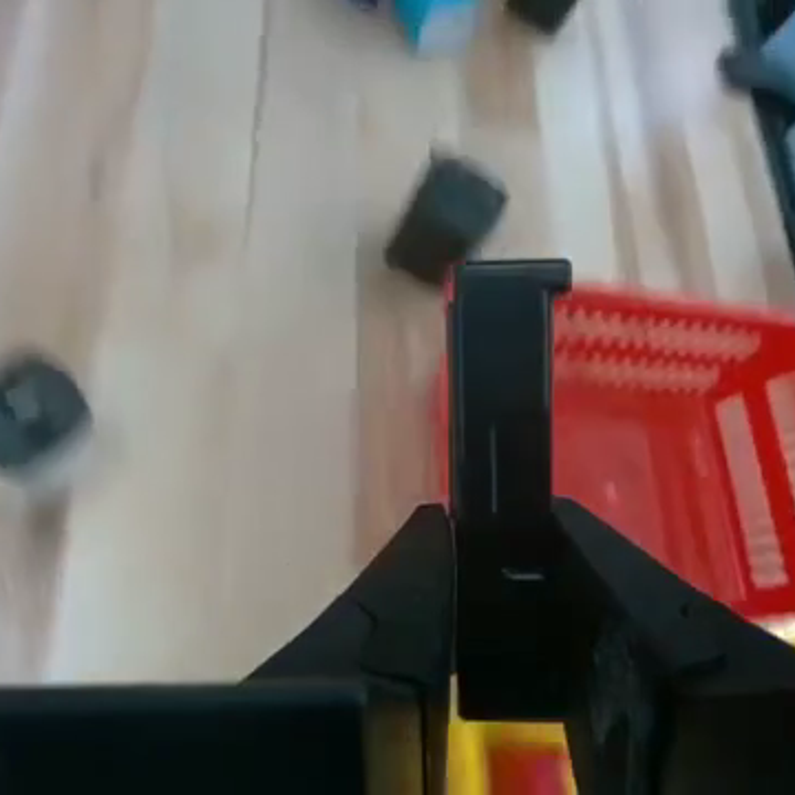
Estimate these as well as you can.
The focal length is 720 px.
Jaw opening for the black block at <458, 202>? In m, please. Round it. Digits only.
0.03

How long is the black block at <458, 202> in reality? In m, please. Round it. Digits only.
0.05

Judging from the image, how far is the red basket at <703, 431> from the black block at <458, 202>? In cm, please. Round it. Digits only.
14

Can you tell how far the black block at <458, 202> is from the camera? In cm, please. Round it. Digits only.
26

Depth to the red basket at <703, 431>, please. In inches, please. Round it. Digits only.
12

